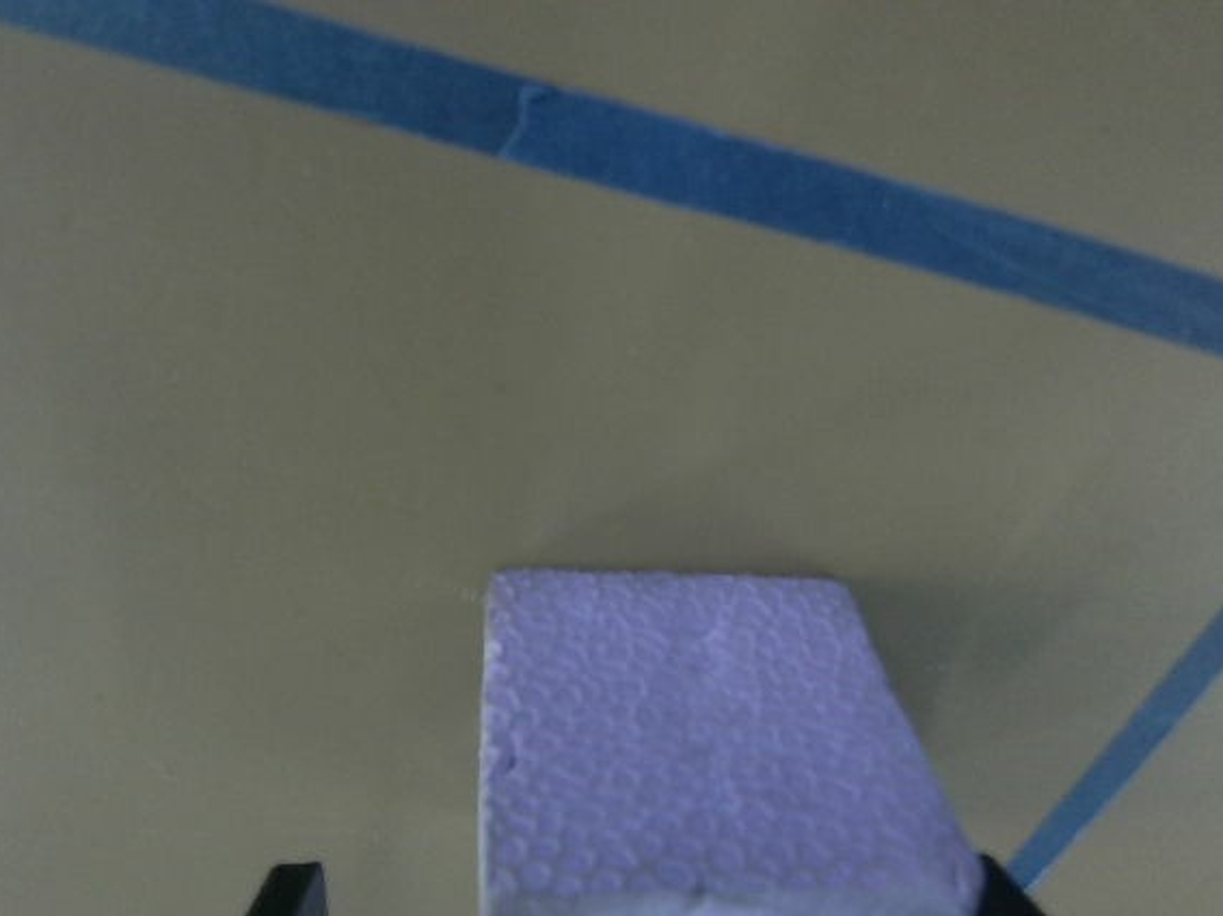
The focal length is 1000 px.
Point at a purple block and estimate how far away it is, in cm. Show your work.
Location: (724, 847)
Opposite edges: (482, 803), (947, 803)
Span in pixels = 947 - 482 = 465 px
Real span ≈ 5.8 cm
Distance from the camera = focal length · real span / span in pixels = 1000 · 5.8 / 465 = 12.5 cm
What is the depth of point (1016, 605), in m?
0.170
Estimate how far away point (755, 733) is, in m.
0.133
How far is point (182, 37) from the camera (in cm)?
11.5
